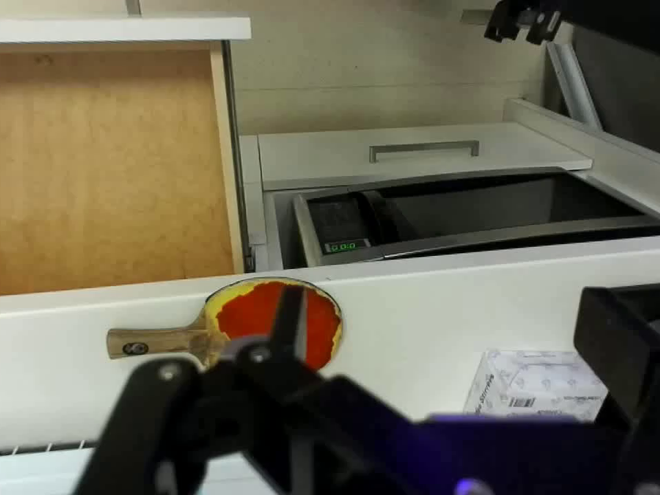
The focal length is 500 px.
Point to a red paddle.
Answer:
(267, 313)

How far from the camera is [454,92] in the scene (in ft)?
4.52

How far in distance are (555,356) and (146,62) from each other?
0.64 metres

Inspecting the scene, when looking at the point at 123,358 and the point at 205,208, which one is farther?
the point at 205,208

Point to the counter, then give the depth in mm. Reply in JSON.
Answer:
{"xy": [396, 331], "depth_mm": 624}

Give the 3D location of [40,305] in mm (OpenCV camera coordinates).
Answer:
(-303, 61, 539)

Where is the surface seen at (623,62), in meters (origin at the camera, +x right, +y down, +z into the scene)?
(0.688, -0.434, 1.165)

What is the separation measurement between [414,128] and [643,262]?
29.33 inches

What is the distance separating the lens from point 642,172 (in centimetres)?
91.9

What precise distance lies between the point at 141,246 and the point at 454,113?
1.00 metres

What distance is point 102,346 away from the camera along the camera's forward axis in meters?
0.56

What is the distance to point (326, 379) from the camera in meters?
0.10

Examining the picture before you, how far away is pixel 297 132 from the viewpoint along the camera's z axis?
1.35 meters

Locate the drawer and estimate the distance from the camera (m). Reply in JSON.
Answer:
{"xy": [74, 172], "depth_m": 0.641}

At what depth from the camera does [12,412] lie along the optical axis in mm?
589

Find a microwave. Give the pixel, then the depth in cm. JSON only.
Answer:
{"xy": [485, 213], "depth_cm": 82.6}

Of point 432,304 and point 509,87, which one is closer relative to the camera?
point 432,304

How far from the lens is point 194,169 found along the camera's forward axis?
2.163 ft

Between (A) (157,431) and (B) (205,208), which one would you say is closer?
(A) (157,431)

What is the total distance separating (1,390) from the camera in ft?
1.88

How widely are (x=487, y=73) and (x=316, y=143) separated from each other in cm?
55.0
